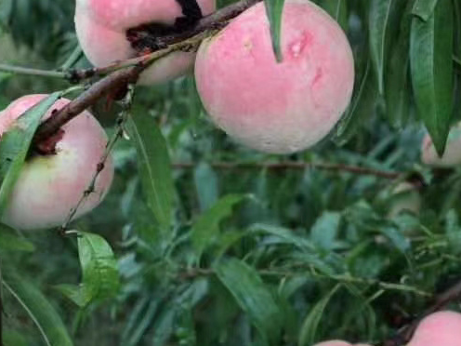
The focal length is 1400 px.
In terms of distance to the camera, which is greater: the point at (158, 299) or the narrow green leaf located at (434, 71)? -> point at (158, 299)
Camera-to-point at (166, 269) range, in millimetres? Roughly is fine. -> 937
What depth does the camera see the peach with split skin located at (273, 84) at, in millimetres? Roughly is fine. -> 622
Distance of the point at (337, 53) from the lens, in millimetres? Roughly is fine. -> 637
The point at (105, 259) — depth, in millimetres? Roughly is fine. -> 662
